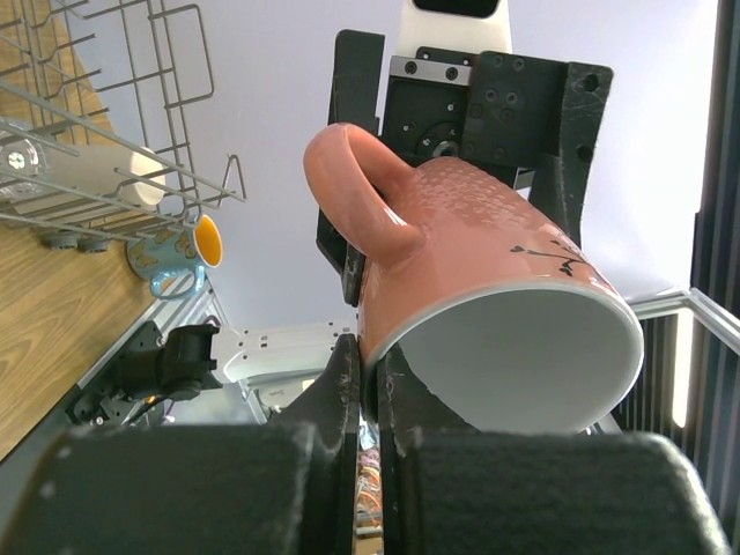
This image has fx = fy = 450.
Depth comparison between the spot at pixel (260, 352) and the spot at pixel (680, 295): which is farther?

spot at pixel (680, 295)

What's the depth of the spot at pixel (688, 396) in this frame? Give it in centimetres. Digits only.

338.6

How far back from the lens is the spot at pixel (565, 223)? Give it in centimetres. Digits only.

19.8

